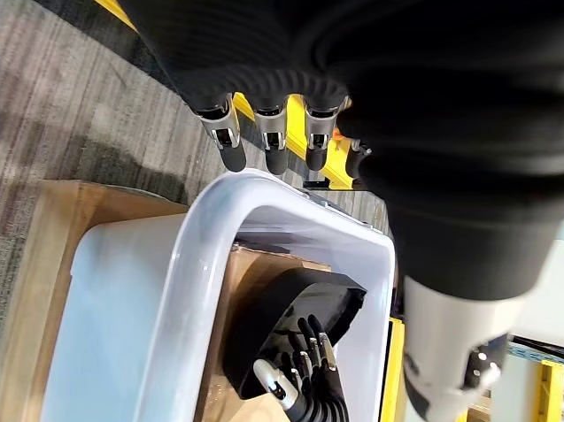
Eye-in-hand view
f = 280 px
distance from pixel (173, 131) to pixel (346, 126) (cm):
89
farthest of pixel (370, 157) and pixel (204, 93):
pixel (204, 93)
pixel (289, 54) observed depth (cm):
7
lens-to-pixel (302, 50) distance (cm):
6
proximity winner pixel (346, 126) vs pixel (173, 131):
pixel (346, 126)
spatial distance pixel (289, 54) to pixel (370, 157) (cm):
3
